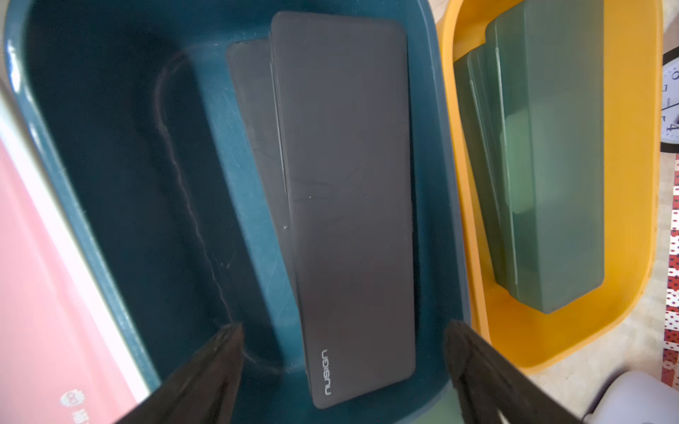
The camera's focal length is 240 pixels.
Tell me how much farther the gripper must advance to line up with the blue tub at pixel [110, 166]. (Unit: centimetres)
Something like 4.0 cm.
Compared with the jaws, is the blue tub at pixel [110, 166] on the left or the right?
Left!
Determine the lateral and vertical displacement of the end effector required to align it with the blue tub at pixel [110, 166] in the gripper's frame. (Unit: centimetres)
Shift 10.5 cm to the left and 5.6 cm up.
